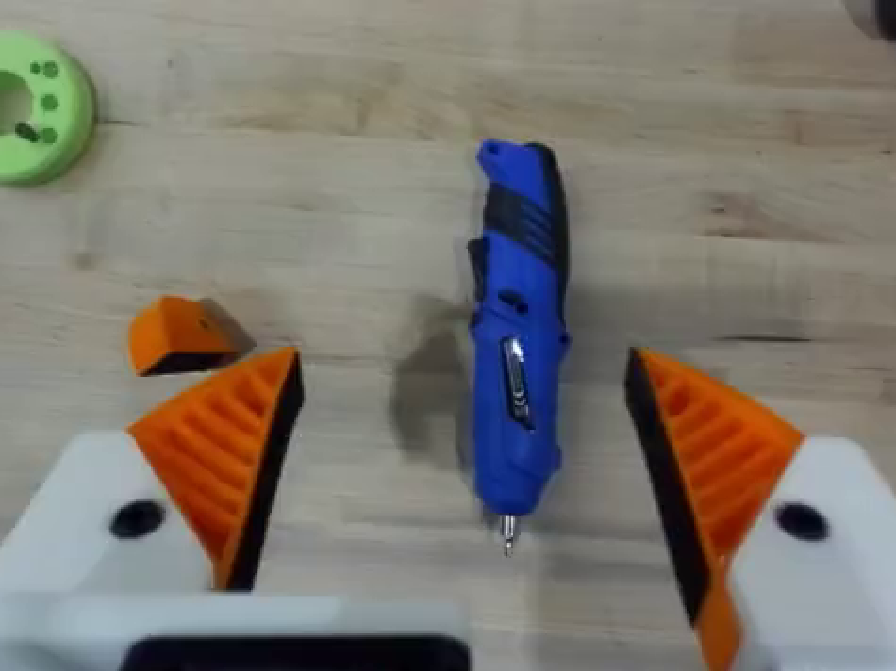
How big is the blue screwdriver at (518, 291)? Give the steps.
True size ≈ 22.6 cm
Edges: (518, 144), (518, 538)
Size in the image = 538 − 144 = 394 px
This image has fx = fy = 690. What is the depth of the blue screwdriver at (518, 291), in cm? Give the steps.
Distance from the camera = focal length × true size ÷ size in the image = 690 × 22.6 ÷ 394 = 39.6 cm
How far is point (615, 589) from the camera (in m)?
0.405
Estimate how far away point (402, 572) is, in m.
0.407
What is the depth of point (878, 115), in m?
0.409
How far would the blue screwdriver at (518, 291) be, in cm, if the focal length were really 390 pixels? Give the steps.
Distance from the camera = focal length × true size ÷ size in the image = 390 × 22.6 ÷ 394 = 22.4 cm
